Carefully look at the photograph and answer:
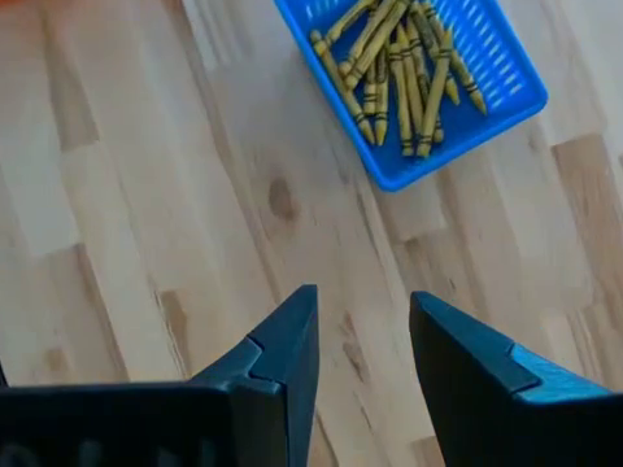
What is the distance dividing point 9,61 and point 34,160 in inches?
3.11

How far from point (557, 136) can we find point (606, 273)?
0.346ft

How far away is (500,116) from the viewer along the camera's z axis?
0.271 m

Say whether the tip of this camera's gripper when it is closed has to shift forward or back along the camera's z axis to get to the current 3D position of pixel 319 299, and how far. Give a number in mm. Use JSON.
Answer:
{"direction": "forward", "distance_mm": 207}

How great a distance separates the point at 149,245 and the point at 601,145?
1.124ft

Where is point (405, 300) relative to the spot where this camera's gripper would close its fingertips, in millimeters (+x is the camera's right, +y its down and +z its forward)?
(53, 31, 200)

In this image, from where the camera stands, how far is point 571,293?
296 mm

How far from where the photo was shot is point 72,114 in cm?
33.3

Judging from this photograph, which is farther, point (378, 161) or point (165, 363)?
point (165, 363)

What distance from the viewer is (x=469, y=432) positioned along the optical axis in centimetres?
7.1

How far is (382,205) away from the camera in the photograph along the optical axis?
30.9cm

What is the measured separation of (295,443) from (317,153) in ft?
0.851

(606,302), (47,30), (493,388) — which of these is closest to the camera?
(493,388)

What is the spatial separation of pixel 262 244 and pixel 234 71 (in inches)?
5.17

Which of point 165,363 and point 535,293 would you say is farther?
point 165,363

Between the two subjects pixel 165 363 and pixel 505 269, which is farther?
pixel 165 363

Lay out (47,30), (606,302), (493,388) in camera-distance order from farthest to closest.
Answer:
(47,30) → (606,302) → (493,388)

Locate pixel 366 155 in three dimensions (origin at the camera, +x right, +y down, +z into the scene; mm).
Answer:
(33, -47, 251)

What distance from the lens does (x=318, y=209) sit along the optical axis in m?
0.314

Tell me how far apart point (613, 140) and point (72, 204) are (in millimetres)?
408

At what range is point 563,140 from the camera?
0.294 m

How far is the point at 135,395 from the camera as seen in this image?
0.121ft

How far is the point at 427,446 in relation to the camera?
1.013 ft

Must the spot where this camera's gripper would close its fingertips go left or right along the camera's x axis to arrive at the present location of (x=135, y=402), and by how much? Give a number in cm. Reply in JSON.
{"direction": "left", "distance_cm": 3.2}

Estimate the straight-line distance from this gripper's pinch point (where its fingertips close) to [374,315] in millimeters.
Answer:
209

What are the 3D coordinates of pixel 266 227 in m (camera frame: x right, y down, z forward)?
(-0.033, -0.004, 0.318)

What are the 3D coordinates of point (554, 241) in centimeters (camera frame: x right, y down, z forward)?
(17.7, 0.6, 29.6)
